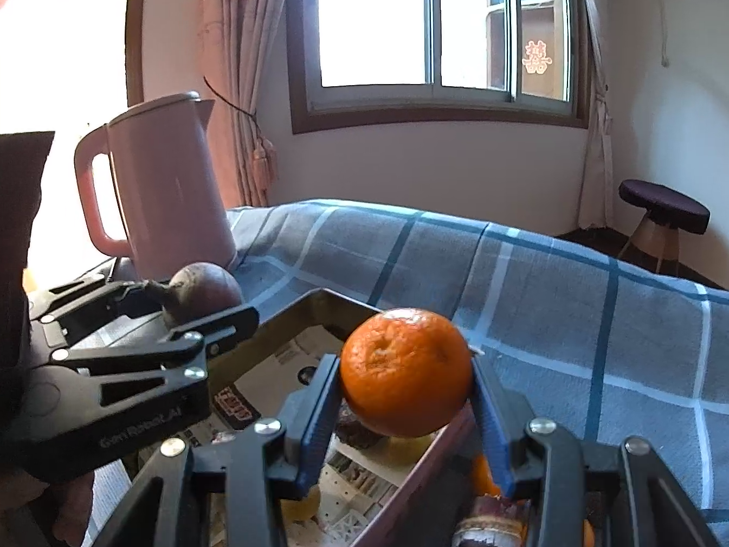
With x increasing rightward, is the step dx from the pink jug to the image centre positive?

Yes.

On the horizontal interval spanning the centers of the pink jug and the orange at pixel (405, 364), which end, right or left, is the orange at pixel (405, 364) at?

Right.

